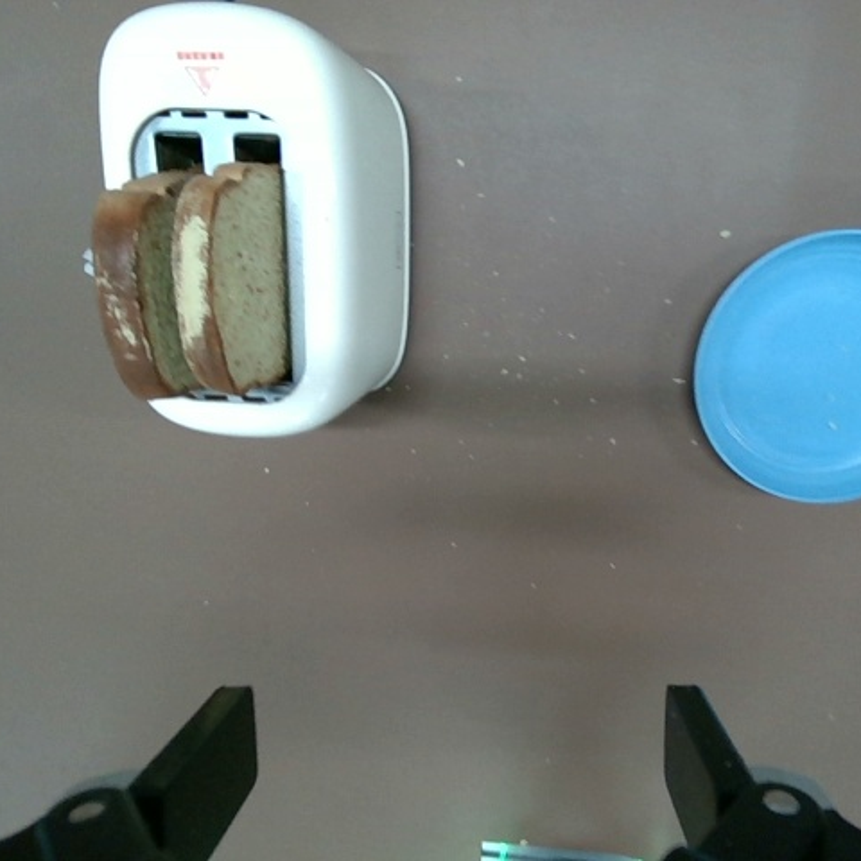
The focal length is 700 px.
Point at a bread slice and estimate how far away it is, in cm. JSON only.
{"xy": [131, 216], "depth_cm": 29.9}
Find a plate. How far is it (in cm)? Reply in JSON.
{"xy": [836, 354], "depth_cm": 50.8}
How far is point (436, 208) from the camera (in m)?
0.506
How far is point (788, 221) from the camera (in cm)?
49.2
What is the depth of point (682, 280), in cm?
50.9
